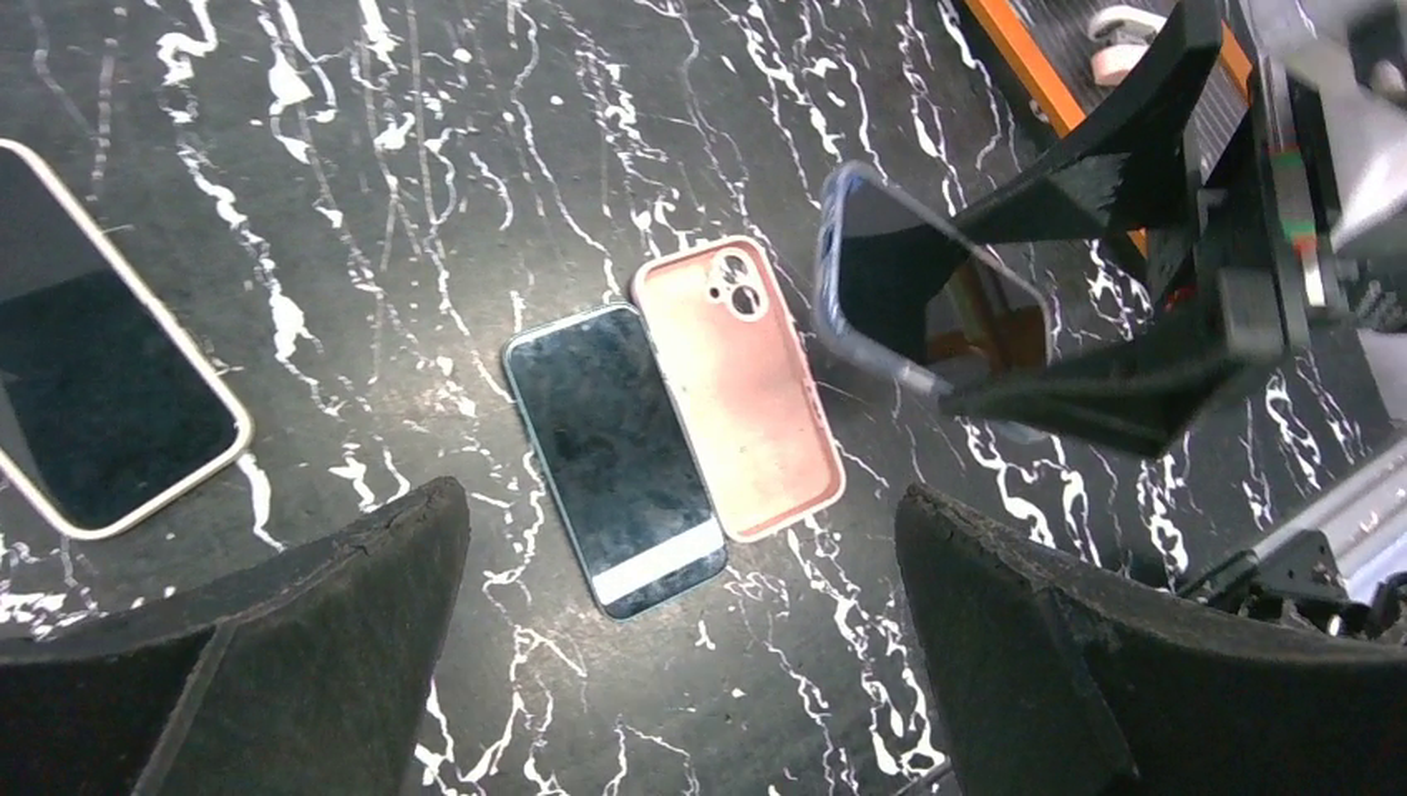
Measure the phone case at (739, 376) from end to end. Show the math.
Real span ≈ 15.2 cm
Opposite edges: (690, 250), (795, 519)
Apparent span = √((795 − 690)² + (519 − 250)²) = 289 px
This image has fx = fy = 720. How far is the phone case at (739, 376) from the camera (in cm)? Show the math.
Distance from the camera = focal length × real span / apparent span = 720 × 15.2 / 289 = 37.9 cm
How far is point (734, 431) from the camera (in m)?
0.375
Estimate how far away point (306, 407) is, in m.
0.311
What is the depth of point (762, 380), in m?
0.383
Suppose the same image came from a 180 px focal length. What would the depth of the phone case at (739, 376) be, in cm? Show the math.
Distance from the camera = focal length × real span / apparent span = 180 × 15.2 / 289 = 9.5 cm
